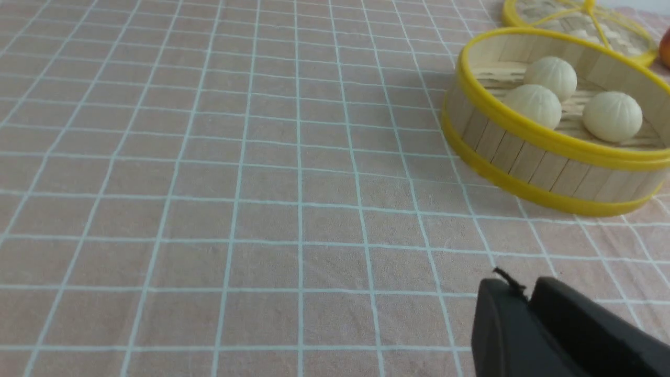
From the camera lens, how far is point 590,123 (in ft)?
1.463

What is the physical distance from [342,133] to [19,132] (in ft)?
0.873

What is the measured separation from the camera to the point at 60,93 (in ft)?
1.394

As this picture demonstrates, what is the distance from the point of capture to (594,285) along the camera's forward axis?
1.142 ft

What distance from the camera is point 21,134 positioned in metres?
0.378

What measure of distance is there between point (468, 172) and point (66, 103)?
0.360 meters

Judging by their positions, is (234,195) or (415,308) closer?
(415,308)

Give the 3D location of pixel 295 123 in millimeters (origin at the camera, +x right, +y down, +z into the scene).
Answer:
(-40, -66, 441)

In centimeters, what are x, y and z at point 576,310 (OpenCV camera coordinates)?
(4.9, 2.4, 9.8)

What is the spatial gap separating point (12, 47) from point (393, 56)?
0.403 meters

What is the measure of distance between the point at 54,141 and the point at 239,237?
178 millimetres

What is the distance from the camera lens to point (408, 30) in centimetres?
62.4

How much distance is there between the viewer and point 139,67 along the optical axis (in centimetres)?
47.4

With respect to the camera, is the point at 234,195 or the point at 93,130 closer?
the point at 234,195

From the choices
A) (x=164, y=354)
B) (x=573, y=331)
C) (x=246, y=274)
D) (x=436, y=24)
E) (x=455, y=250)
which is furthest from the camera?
(x=436, y=24)

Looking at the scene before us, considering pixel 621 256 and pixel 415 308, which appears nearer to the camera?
pixel 415 308

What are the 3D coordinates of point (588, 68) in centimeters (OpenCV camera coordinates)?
(27.5, -13.8, 52.3)

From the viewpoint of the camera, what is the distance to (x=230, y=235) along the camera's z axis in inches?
13.05

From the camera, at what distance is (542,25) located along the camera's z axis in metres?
0.641

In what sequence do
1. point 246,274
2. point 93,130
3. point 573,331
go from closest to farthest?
1. point 573,331
2. point 246,274
3. point 93,130

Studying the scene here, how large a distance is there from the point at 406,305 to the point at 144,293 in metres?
0.165

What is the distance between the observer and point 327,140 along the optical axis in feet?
1.410

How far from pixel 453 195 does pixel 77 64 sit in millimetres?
378
